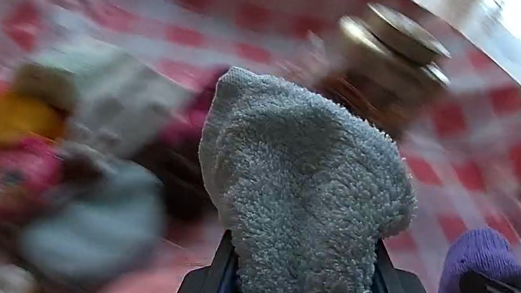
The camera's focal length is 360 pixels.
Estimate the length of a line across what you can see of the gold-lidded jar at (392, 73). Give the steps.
Physical size: about 12.1 cm
Endpoints: (339, 40), (435, 99)
Apparent size = sqrt((435 - 339)^2 + (99 - 40)^2) = 113 px
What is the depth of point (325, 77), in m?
0.397
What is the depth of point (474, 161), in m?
0.553
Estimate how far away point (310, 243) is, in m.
0.097
